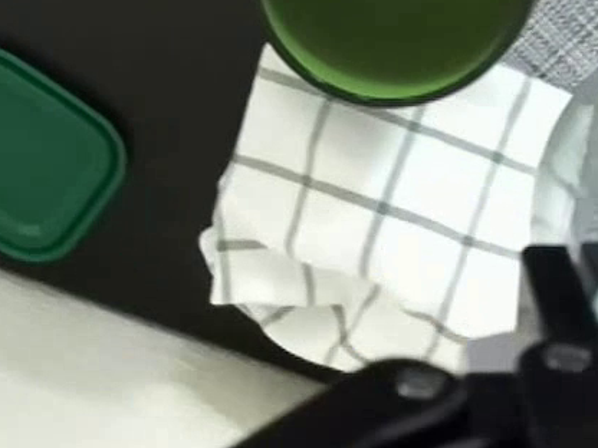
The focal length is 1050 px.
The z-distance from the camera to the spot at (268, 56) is 42.8 cm.
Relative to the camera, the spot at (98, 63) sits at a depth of 46.6 cm.
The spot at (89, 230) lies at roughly 50.8 cm from the camera.
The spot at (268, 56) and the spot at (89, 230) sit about 13.7 cm from each other.
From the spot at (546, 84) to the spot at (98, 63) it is 19.3 cm.
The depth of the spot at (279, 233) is 43.7 cm.
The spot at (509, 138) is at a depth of 42.7 cm.
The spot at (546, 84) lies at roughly 42.7 cm from the camera.
